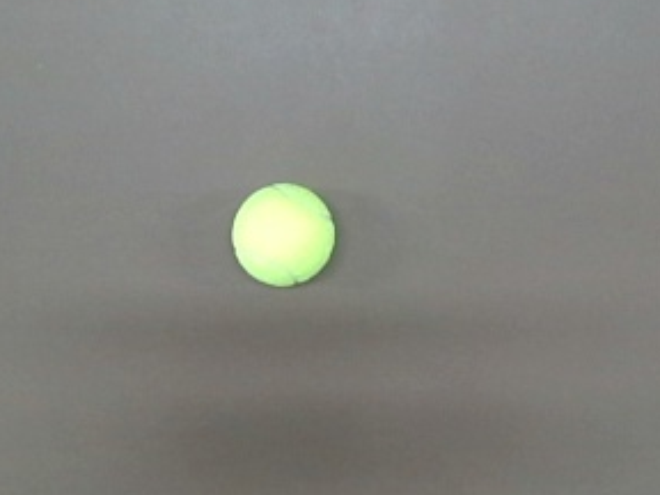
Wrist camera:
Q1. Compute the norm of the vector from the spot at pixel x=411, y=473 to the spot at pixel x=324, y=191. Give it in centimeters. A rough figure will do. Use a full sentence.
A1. The segment joining the spot at pixel x=411, y=473 and the spot at pixel x=324, y=191 has a length of 21 cm.

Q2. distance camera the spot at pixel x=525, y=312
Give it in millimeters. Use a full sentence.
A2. The spot at pixel x=525, y=312 is at a depth of 612 mm.

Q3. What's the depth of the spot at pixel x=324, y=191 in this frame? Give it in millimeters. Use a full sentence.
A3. The spot at pixel x=324, y=191 sits 602 mm from the camera.

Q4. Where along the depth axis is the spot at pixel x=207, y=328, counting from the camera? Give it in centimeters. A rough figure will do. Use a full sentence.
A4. From the lens, the spot at pixel x=207, y=328 is about 62 cm away.

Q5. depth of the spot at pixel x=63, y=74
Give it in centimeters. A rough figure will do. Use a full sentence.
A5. The spot at pixel x=63, y=74 lies at roughly 59 cm from the camera.

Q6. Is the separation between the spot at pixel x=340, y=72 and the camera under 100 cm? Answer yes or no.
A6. Yes.

